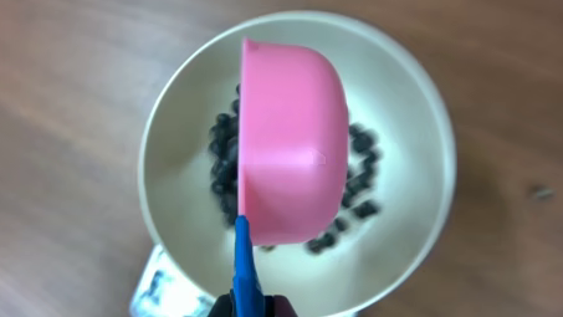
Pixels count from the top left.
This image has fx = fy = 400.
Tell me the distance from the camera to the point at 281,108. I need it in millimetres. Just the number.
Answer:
113
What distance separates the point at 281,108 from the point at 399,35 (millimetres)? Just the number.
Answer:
242
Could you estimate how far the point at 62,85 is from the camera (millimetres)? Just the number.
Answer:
369
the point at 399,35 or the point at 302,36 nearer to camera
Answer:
point at 302,36
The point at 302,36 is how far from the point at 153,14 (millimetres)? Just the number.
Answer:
193
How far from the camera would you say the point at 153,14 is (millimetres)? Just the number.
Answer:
365
